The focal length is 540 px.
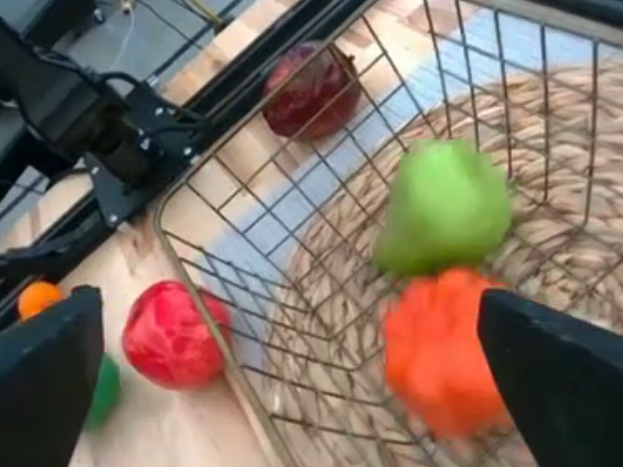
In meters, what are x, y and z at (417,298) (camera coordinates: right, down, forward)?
(0.054, 0.033, 0.288)

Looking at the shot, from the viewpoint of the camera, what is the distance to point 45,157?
73.6 cm

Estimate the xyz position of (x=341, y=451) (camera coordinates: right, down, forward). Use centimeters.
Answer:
(1.7, 13.1, 33.1)

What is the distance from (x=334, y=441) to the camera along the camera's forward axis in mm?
336

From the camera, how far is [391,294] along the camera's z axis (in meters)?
0.371

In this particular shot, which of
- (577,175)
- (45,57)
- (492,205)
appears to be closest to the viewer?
(492,205)

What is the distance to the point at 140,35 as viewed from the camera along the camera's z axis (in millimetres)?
2962

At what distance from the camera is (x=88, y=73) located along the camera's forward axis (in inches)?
18.81

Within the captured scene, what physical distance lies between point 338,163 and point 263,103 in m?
0.100

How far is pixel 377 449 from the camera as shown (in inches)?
12.69

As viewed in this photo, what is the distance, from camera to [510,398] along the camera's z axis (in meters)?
0.103

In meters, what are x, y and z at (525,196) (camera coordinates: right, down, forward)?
(0.137, -0.024, 0.365)

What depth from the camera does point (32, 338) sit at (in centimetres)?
7.6

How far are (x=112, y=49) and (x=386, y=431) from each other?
323.9 cm

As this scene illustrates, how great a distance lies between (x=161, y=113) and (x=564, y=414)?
22.33 inches

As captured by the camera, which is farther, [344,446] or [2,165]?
[2,165]

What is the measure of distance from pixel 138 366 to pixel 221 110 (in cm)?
31.2

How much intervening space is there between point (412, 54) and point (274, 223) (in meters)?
0.203

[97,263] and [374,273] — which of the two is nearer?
[374,273]

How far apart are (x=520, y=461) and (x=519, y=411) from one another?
0.217 meters

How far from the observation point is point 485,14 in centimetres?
48.3

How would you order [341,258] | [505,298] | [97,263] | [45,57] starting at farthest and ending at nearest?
[97,263]
[45,57]
[341,258]
[505,298]

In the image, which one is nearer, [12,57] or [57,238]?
[12,57]
